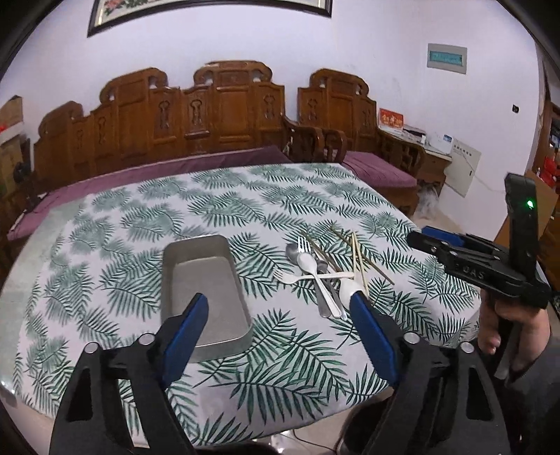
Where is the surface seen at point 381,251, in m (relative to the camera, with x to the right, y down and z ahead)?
(0.238, 0.030, 0.463)

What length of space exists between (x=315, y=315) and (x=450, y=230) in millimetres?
1806

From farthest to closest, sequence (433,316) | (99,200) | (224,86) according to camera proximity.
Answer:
(224,86) > (99,200) > (433,316)

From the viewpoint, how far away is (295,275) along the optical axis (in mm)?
394

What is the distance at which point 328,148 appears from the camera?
1.07 metres

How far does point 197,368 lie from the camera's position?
0.799 feet

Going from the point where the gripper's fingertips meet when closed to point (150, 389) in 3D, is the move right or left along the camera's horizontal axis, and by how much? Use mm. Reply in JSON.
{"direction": "left", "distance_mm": 44}

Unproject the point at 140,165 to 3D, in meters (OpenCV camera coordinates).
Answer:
(-0.902, -0.471, 1.130)

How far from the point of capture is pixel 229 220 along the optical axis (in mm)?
516

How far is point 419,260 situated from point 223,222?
48.8 cm

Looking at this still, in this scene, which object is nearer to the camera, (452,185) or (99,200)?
(99,200)

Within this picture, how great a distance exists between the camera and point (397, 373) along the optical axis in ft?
0.21

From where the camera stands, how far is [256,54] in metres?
1.06

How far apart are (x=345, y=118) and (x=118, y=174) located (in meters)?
1.67

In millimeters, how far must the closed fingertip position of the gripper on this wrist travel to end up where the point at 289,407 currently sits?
200

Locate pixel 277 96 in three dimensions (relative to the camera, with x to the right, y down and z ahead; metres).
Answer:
(-0.019, -0.972, 1.247)

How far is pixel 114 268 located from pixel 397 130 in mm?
2106

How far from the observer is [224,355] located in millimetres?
256

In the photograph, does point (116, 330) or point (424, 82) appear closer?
point (116, 330)

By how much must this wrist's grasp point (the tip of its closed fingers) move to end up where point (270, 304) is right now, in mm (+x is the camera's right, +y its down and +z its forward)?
(-16, 74, 212)

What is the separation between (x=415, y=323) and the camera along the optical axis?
31.2cm

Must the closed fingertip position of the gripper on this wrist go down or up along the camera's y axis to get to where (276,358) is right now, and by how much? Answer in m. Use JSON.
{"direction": "down", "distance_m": 0.135}

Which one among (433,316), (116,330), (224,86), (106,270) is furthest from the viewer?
(224,86)

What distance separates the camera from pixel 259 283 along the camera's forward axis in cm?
37.4

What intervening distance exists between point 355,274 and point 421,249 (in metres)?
0.21

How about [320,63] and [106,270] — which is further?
[320,63]

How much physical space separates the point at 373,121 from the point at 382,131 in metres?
0.12
